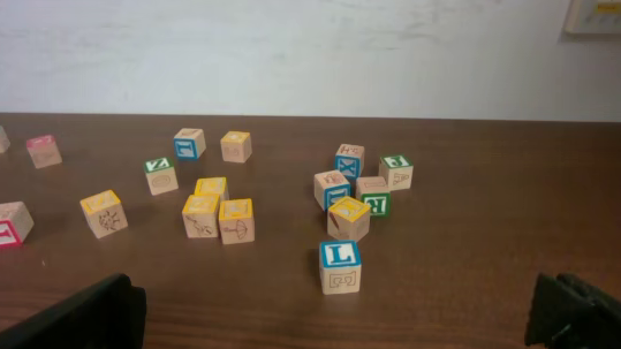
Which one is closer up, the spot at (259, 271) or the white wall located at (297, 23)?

the spot at (259, 271)

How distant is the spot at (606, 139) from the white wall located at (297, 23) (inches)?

19.6 in

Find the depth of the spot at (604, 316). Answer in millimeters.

69 mm

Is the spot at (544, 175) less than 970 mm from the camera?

yes

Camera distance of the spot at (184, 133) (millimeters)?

509 mm

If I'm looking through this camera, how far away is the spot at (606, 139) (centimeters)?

54.8 cm

